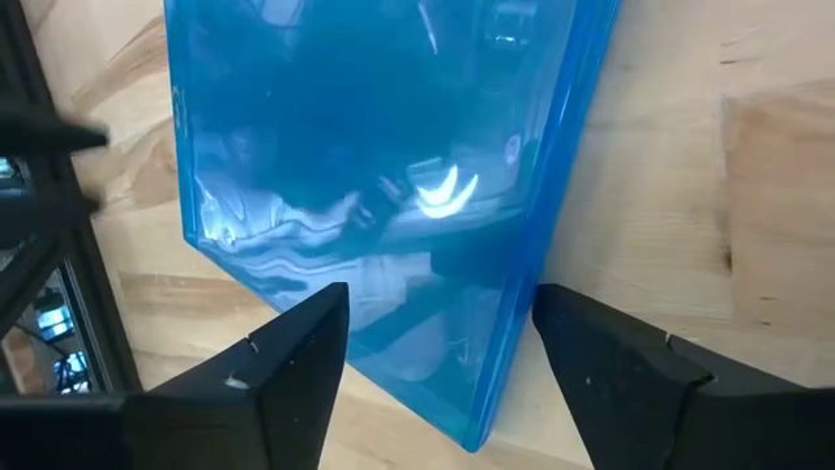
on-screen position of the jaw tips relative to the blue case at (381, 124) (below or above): below
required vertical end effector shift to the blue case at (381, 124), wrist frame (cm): 4.3 up
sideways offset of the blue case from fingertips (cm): 2.0 to the left
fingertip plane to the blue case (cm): 2.6
